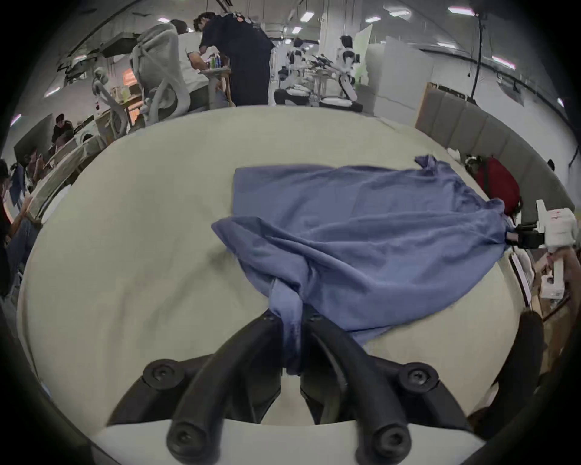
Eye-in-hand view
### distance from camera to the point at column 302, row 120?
52.8 cm

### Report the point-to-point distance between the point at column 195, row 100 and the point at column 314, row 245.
115.1 cm

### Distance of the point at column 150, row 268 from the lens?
15.1 cm

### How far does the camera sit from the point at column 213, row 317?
13.0 cm

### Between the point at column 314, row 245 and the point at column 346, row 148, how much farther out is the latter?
21.8 cm

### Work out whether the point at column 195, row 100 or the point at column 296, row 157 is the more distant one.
the point at column 195, row 100

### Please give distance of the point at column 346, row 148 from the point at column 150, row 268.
44.6 cm

